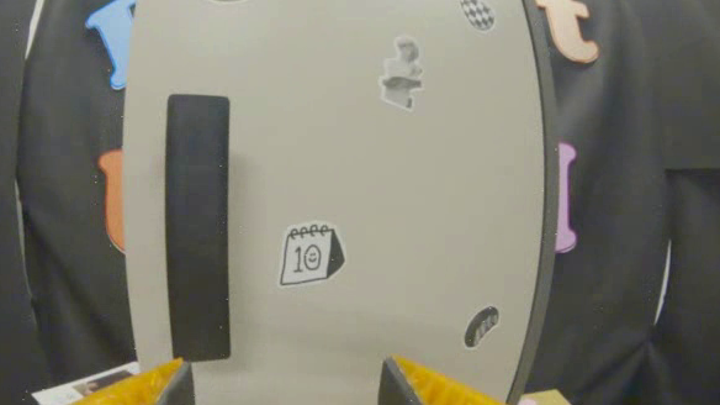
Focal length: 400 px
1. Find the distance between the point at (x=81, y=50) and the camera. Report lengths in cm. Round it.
82
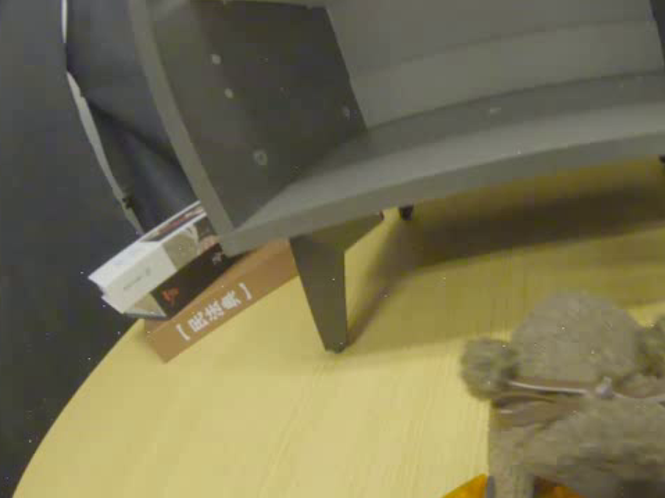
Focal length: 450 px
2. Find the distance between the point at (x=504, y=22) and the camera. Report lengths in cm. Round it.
39
